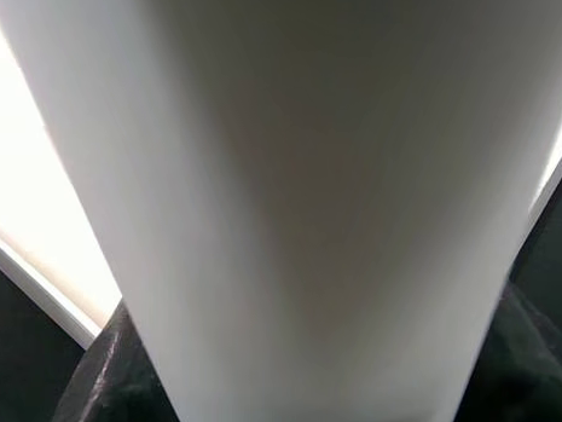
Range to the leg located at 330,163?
around 0.05 metres
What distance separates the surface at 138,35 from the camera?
around 0.04 metres
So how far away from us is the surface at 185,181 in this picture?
around 0.05 metres
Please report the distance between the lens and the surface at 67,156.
around 0.05 metres
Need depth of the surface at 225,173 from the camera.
around 0.05 metres
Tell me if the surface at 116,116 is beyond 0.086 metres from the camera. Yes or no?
no
